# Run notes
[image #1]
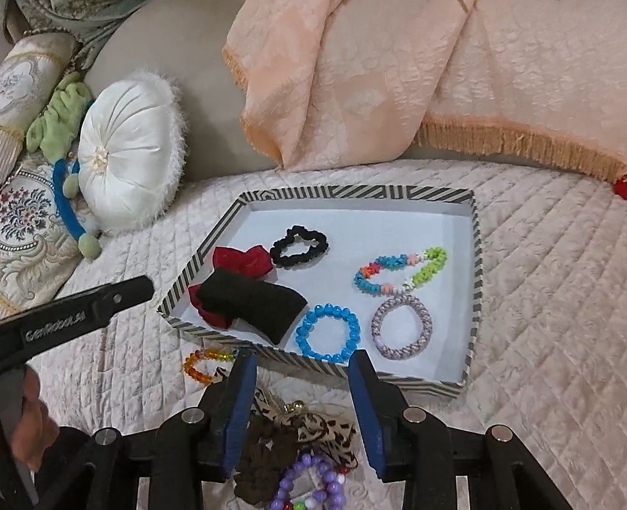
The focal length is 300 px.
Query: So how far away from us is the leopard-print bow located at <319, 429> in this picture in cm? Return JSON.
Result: {"value_cm": 16.8}
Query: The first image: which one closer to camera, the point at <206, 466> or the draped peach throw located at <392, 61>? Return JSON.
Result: {"value": "point at <206, 466>"}
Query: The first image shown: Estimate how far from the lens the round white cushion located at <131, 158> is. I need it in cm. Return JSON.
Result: {"value_cm": 50.5}
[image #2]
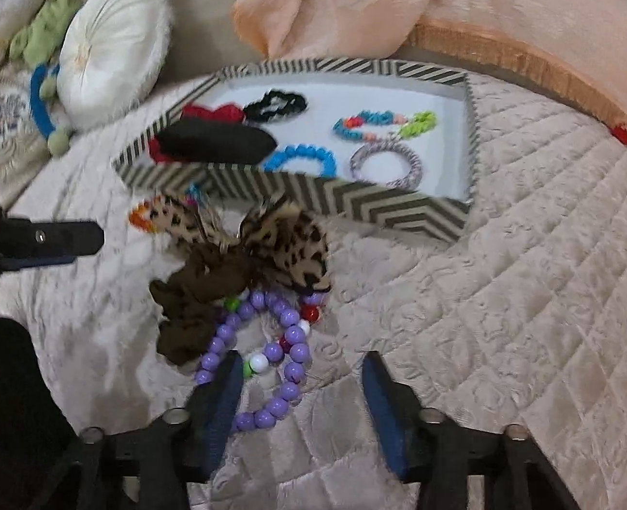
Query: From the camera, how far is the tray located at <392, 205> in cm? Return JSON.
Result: {"value_cm": 16.7}
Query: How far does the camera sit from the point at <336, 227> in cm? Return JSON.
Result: {"value_cm": 19.3}
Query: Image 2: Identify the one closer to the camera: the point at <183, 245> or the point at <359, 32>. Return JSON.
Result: {"value": "point at <183, 245>"}
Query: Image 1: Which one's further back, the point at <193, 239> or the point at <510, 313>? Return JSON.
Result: {"value": "point at <193, 239>"}
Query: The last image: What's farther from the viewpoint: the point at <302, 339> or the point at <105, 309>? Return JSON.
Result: {"value": "point at <105, 309>"}
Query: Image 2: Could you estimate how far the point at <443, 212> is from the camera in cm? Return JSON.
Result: {"value_cm": 15.5}
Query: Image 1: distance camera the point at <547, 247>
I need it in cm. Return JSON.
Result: {"value_cm": 25.8}
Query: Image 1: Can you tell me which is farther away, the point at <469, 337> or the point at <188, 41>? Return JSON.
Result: {"value": "point at <188, 41>"}
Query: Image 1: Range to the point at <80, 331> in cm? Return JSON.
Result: {"value_cm": 10.5}
